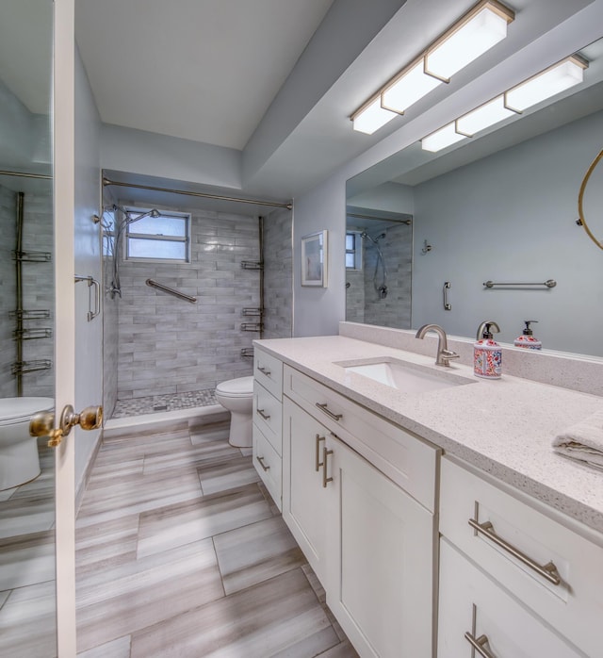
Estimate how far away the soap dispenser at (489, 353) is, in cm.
113.0
